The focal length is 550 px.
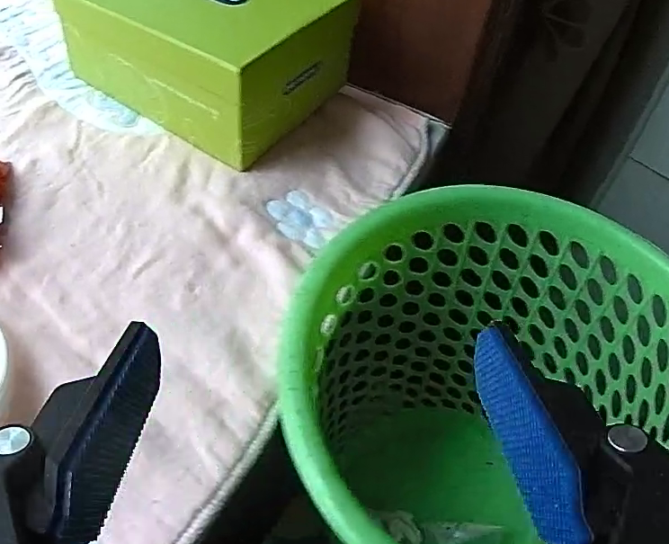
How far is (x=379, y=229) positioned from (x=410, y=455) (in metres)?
0.24

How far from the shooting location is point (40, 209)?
32.3 centimetres

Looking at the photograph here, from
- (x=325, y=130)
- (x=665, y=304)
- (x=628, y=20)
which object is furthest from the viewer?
(x=628, y=20)

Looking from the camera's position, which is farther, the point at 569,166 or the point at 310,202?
the point at 569,166

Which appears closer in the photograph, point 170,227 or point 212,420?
point 212,420

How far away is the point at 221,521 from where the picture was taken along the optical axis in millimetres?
240

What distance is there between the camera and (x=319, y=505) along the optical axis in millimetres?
205

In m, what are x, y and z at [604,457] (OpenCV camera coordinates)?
(0.042, 0.030, 0.076)

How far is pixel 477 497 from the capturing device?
1.456 feet

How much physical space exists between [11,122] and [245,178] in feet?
0.65

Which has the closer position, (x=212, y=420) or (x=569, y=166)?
(x=212, y=420)

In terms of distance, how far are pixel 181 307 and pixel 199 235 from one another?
0.05 m

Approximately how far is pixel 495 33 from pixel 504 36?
3.3cm

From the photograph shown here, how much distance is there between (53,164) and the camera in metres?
0.35

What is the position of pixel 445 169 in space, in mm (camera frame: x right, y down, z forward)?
(101, -91, 490)

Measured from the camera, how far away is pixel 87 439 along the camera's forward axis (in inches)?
3.07

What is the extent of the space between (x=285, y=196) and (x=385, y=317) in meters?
0.11

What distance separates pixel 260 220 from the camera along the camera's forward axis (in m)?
0.34

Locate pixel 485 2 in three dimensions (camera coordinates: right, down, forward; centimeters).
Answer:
(11.6, -19.8, 36.9)

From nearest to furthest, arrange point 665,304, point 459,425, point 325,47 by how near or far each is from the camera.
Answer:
point 665,304
point 325,47
point 459,425

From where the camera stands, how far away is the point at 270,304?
0.31 metres

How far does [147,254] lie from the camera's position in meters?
0.32

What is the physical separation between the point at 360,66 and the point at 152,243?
0.25m
